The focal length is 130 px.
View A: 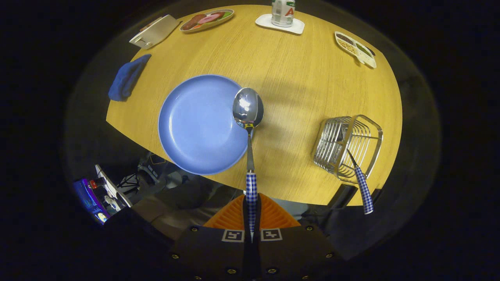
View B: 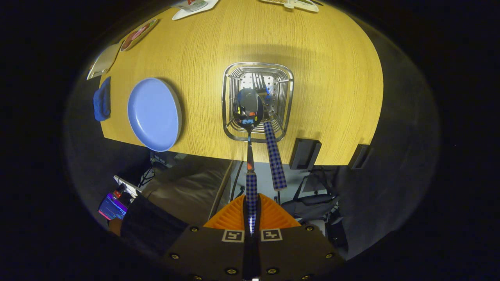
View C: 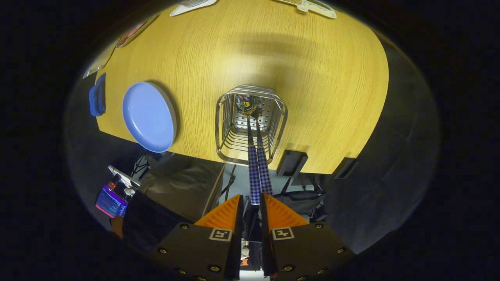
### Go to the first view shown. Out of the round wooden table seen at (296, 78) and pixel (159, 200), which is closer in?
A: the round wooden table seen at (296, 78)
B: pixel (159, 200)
A

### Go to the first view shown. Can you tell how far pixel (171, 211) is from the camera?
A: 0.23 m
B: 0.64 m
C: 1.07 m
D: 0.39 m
A

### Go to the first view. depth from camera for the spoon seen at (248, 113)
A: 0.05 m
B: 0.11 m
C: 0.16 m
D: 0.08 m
C

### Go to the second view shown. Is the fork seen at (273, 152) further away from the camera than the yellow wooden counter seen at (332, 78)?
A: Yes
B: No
B

